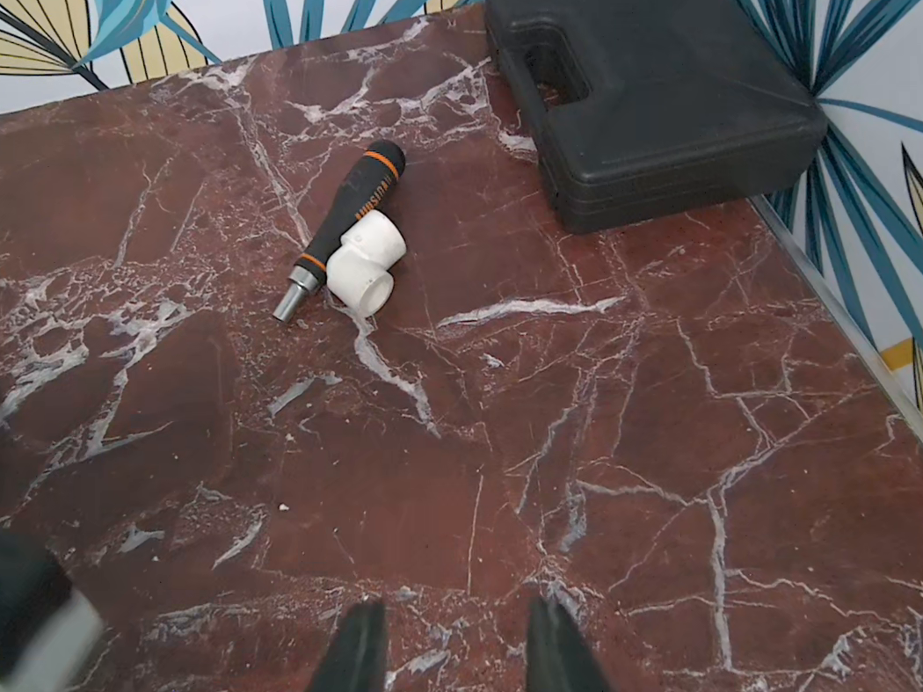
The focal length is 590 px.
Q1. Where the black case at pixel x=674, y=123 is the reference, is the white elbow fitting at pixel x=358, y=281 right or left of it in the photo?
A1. left

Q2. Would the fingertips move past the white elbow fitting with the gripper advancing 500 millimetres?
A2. Yes.

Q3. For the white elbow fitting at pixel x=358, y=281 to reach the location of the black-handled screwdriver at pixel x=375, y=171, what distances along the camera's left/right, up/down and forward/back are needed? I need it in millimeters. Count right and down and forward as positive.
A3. (+6, -77, +46)

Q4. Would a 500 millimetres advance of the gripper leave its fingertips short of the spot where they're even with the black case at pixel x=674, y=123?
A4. No.

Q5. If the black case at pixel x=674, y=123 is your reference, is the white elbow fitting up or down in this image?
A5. down

